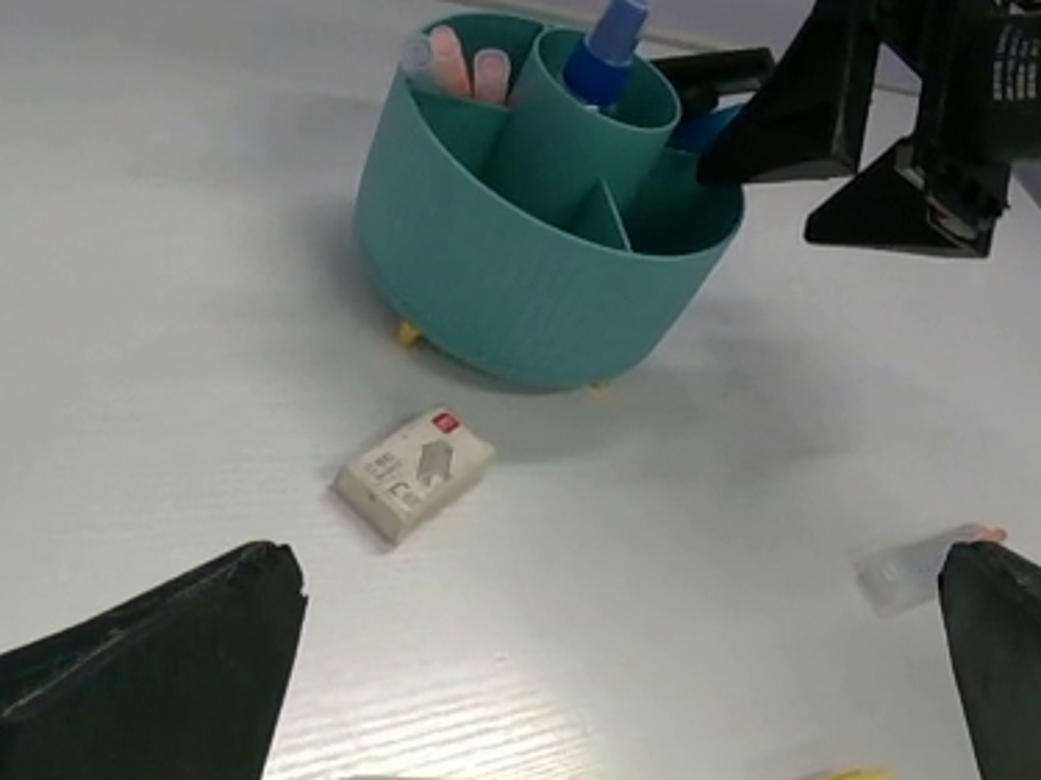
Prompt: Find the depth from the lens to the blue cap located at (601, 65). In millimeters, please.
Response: ~406 mm

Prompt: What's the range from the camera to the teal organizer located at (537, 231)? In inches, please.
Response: ~15.0 in

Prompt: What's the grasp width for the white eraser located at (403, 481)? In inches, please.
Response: ~1.2 in

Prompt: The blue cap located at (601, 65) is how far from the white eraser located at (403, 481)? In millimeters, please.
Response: ~171 mm

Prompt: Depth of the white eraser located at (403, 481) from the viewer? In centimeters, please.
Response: ~38.2 cm

